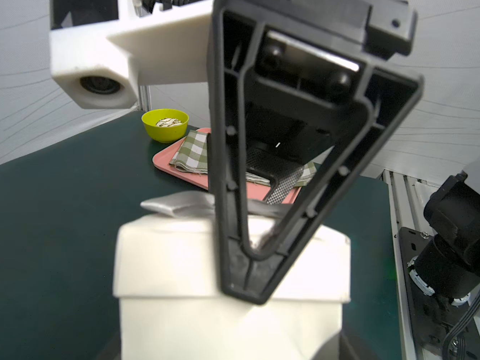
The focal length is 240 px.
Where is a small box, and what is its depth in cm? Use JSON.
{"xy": [191, 331], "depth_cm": 7.3}
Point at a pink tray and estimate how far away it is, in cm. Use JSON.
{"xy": [184, 175], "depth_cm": 48.7}
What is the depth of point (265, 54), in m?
0.07
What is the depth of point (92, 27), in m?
0.08
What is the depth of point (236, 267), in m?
0.07
